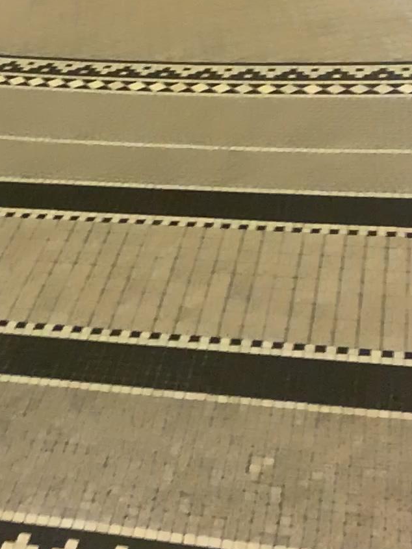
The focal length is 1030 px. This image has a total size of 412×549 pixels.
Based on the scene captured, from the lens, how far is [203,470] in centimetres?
174

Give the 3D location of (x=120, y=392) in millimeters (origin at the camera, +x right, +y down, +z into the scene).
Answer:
(-158, 218, 1906)

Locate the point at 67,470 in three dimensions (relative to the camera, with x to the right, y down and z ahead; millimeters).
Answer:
(-236, 333, 1748)

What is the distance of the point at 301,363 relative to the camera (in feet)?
6.42

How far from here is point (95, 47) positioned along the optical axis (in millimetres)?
3216

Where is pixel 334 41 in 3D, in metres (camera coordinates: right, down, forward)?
(0.39, -0.70, 3.14)

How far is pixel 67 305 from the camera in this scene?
2138mm

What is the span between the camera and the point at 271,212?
7.79 ft

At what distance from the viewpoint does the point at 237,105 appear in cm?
284

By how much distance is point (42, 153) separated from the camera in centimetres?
267

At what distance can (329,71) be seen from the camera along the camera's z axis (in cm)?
298

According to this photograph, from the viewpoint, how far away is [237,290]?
215cm
